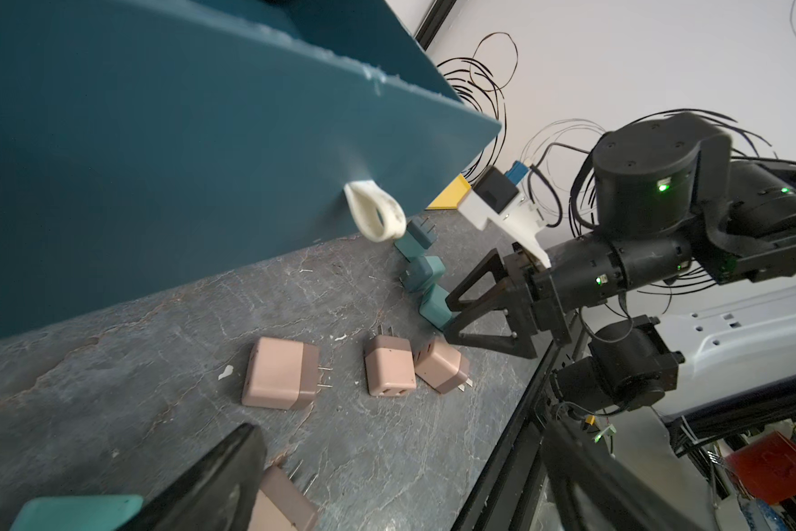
The fingertips will meet the teal plug at pixel (76, 512) after a gripper-frame move of 13.9 cm to the left, 5.8 cm down and 0.8 cm forward.
